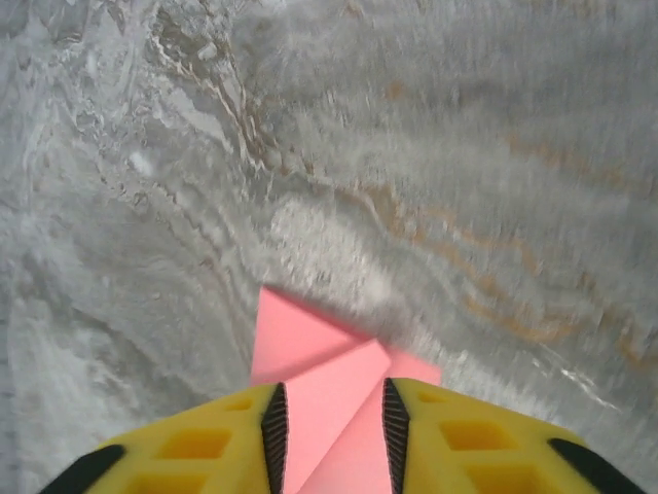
The camera's distance to the spot at (168, 243) comes out to 256mm.
Judging by eye, the spot at (527, 55) is 116mm from the camera.
The distance separating the spot at (546, 28) and the spot at (542, 108) is roughly 22mm.
From where the picture was taken, the spot at (604, 61) is about 105mm away.
From the lens, the spot at (5, 220) is about 519mm away.
In this image, the depth of the spot at (217, 448) is roughly 71mm.
The spot at (542, 108) has a depth from the camera of 115mm.
From where the picture was taken, the spot at (546, 28) is about 113mm away.
